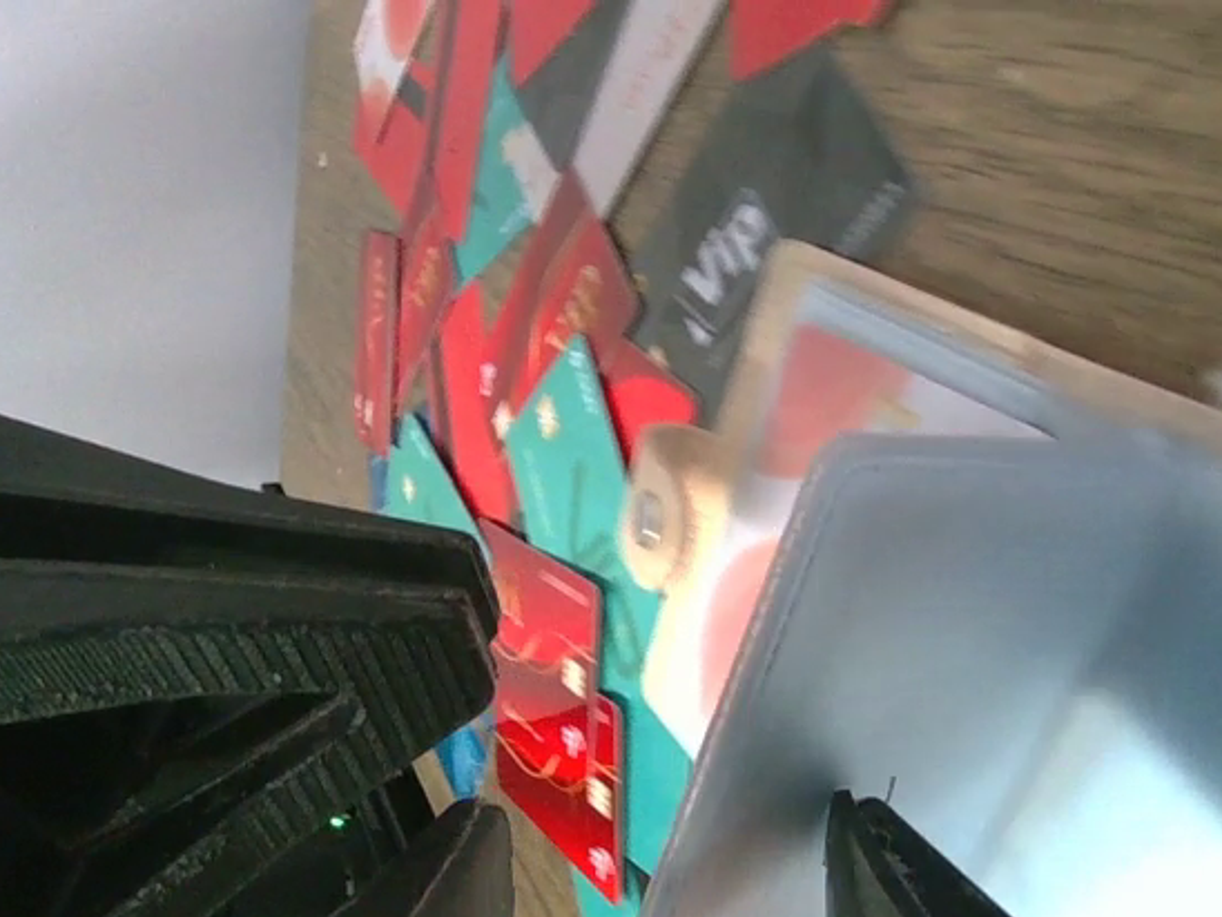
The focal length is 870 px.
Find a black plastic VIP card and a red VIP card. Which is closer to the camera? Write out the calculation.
Black plastic VIP card: pixel (799, 161), depth ~ 15.8 cm
Red VIP card: pixel (377, 246), depth ~ 36.0 cm
Depths: 15.8 < 36.0
Answer: black plastic VIP card
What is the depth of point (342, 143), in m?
0.406
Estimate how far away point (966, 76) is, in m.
0.129
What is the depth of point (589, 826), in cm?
23.0
